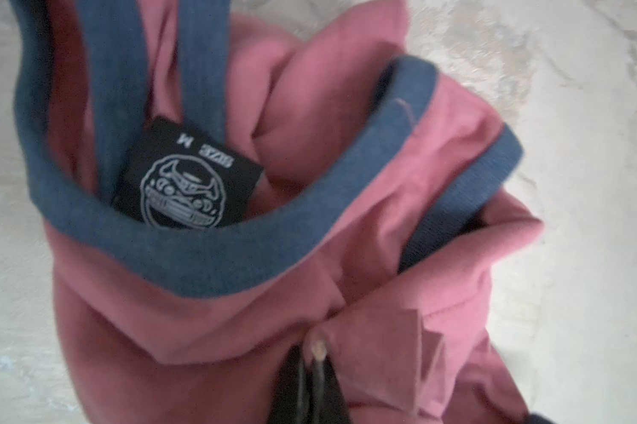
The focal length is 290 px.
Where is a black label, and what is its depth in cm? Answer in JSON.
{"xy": [189, 181], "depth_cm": 9.6}
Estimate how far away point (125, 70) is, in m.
0.105
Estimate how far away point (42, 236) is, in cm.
14.0
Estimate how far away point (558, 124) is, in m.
0.206
